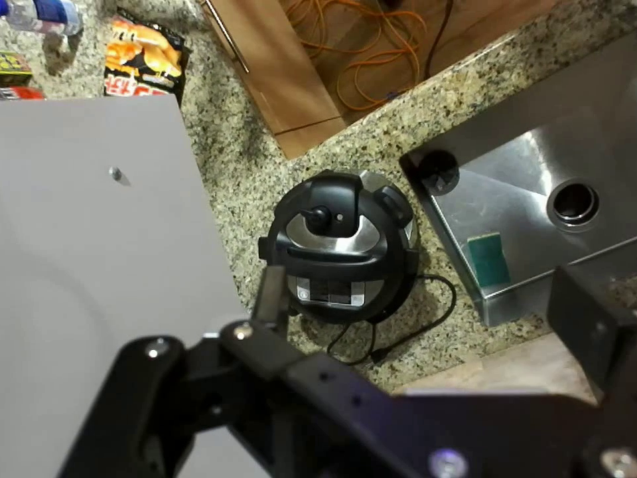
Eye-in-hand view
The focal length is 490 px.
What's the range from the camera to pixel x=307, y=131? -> 126.3 centimeters
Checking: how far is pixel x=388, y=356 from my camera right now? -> 104.6 centimeters
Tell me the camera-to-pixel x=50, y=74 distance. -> 104.6 centimeters
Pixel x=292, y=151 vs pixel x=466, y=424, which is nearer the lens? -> pixel x=466, y=424
